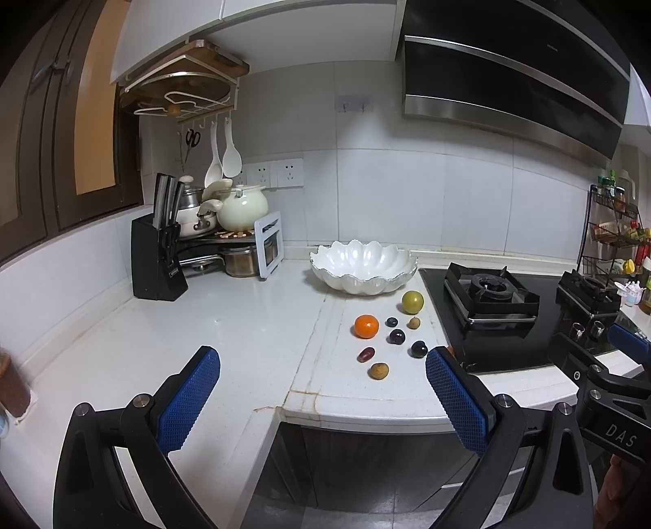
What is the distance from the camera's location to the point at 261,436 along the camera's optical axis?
0.259 m

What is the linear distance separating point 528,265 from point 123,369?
1188mm

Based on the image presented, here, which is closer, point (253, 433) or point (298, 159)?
point (253, 433)

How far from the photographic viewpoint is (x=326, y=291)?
0.620m

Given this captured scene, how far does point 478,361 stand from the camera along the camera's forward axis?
0.343 m

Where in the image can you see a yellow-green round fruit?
[412, 302]

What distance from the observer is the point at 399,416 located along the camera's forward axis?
280 mm

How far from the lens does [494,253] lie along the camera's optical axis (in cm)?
71.4

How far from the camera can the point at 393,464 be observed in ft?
1.112

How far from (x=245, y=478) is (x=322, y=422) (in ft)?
0.431

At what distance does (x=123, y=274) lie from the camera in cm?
58.8

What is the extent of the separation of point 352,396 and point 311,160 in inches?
25.98

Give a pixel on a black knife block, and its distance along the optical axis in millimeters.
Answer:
[157,261], 527 millimeters

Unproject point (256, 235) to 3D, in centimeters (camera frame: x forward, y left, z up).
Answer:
(62.3, 17.0, 10.4)

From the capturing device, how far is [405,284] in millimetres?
638

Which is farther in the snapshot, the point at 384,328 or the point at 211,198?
the point at 211,198

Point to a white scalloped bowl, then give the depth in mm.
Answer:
(363, 267), 732 mm

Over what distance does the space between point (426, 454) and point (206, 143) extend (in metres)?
0.951

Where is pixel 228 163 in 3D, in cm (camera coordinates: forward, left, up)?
(65.0, 27.7, 33.3)

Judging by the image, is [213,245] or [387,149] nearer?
[387,149]
